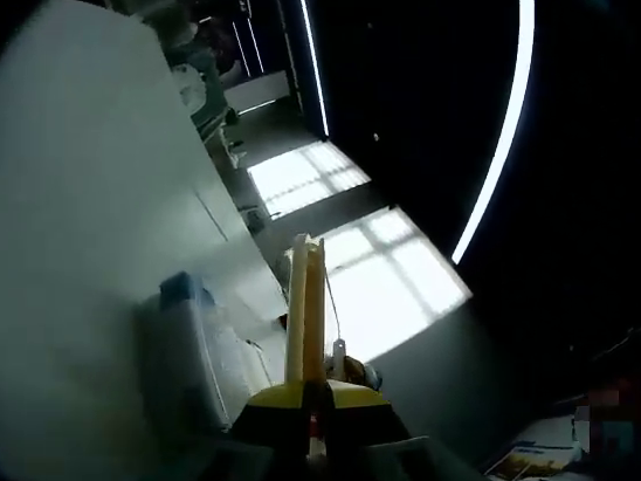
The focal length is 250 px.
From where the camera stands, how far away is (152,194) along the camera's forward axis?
0.289 metres

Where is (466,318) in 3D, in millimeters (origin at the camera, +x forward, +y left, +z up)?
(2332, -1640, -839)

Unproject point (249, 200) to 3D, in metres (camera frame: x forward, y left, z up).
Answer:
(1.888, 0.555, 0.320)

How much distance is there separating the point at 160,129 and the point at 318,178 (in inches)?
150.68

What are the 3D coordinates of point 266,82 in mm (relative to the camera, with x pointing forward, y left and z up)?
(4912, 1268, 3774)

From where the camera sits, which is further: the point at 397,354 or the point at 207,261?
the point at 397,354

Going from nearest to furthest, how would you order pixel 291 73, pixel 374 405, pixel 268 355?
pixel 374 405
pixel 268 355
pixel 291 73

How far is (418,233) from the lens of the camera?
3.186m

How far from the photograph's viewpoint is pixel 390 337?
2.379 meters

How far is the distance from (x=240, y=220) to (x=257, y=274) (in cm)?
37.0

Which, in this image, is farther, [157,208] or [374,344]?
[374,344]

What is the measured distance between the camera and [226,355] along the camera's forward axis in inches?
6.83

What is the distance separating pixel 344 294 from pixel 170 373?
2726 mm

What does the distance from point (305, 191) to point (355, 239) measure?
1258mm

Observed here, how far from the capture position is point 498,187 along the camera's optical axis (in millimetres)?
1562

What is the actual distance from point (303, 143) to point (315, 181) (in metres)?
1.322

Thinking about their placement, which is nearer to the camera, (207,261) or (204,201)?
(207,261)

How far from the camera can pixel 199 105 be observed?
972mm

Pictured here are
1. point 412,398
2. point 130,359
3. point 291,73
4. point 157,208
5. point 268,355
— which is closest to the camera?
point 130,359

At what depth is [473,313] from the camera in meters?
2.354

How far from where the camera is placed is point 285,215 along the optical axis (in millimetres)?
3627

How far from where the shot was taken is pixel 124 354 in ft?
0.398

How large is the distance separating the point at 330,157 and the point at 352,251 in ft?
7.250
